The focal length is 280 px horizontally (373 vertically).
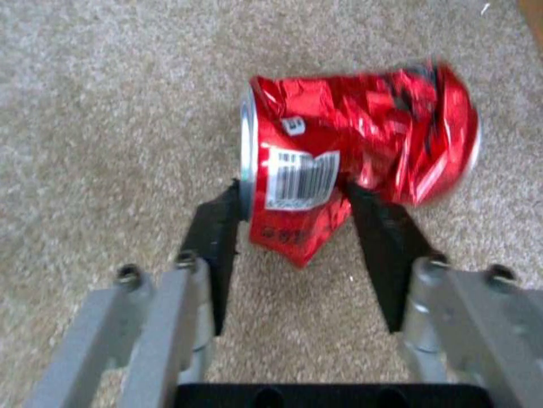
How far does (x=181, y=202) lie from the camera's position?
149 millimetres

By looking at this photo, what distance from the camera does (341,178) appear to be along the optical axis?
0.12 metres

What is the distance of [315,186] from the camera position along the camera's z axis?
11.4cm

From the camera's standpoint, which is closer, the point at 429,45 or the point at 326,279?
the point at 326,279

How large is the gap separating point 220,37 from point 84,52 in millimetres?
80

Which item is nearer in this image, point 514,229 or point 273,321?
point 273,321

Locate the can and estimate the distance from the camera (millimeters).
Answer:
[351, 147], 115 millimeters

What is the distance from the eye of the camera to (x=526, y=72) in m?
0.23

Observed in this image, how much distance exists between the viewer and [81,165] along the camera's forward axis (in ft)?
0.47

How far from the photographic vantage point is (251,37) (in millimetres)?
186

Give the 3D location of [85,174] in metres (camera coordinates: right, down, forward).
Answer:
(-0.098, -0.012, 0.143)

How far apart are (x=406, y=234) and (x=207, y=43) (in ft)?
0.49

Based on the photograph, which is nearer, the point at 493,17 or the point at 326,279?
the point at 326,279

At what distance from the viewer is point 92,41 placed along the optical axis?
16.3cm

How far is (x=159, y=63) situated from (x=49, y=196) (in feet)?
0.27

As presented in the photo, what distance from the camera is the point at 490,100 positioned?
21.5 cm

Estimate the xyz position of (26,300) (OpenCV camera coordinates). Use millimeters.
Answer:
(-112, 33, 125)

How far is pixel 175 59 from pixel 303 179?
0.367ft
